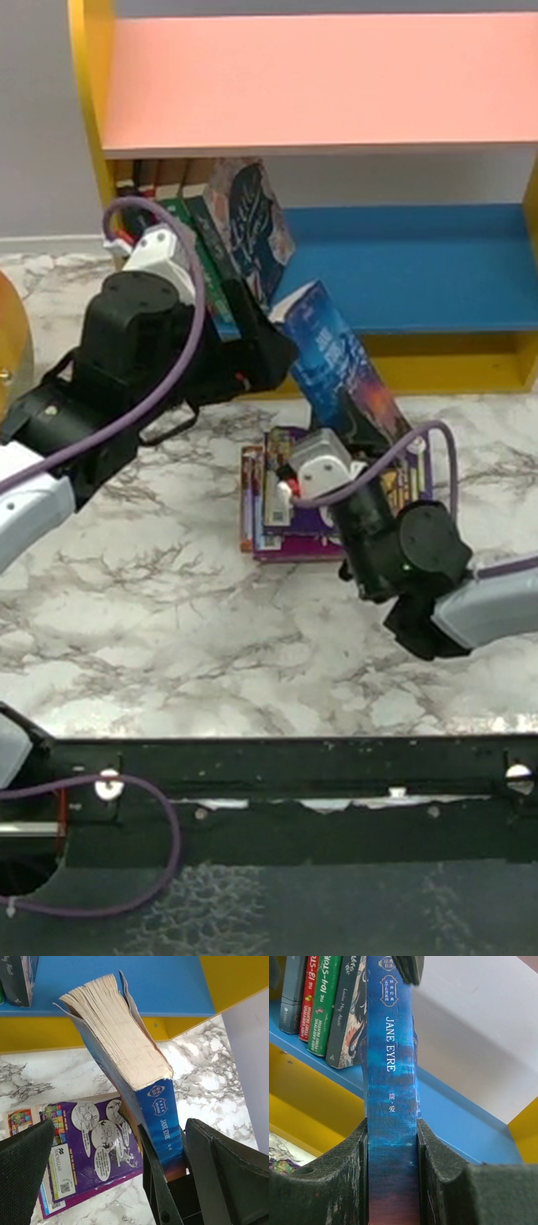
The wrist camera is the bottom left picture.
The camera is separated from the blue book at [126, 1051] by 153 mm.
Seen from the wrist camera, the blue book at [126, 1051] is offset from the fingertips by 5 mm to the right.
